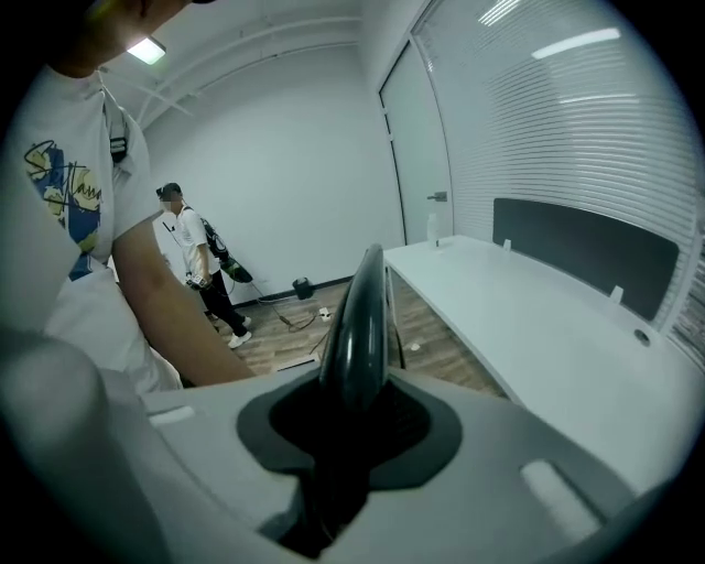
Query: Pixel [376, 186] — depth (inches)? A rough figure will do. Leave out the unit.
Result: 73
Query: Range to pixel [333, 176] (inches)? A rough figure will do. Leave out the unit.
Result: 70
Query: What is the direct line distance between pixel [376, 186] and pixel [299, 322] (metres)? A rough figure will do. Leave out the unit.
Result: 1.85
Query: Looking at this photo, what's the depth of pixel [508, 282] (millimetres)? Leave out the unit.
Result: 432
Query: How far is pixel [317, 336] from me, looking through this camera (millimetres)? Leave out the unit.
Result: 1535
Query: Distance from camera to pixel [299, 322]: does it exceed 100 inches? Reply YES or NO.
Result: NO.
